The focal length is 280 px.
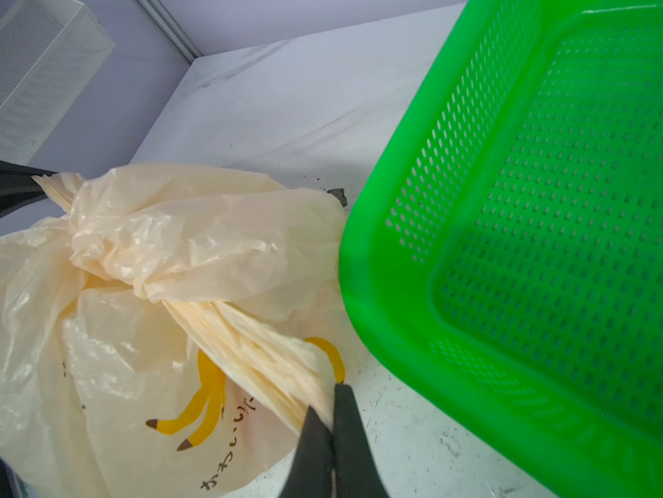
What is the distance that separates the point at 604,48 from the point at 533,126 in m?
0.089

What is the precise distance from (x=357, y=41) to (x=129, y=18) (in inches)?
19.96

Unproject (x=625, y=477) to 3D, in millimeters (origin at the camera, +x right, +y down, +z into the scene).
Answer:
(101, 73, 98)

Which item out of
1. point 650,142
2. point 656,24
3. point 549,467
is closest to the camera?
point 549,467

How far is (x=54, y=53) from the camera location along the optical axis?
382mm

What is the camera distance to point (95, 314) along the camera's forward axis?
12.6 centimetres

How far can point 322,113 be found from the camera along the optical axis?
37.3 centimetres

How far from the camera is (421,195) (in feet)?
0.640

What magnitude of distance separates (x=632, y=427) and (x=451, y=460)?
0.100 meters

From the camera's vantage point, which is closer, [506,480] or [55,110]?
[506,480]

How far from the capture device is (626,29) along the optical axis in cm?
23.7

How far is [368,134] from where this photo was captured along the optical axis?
0.324 metres

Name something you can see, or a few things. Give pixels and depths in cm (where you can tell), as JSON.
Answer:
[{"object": "knot", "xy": [147, 289], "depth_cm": 11.2}, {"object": "bright green mesh basket", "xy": [582, 216]}]

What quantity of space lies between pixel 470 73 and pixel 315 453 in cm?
23.3

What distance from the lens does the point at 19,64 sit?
44.0 centimetres

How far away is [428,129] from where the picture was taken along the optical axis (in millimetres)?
181

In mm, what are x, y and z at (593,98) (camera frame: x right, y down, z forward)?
(218, -117, 229)

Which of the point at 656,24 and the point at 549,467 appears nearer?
the point at 549,467
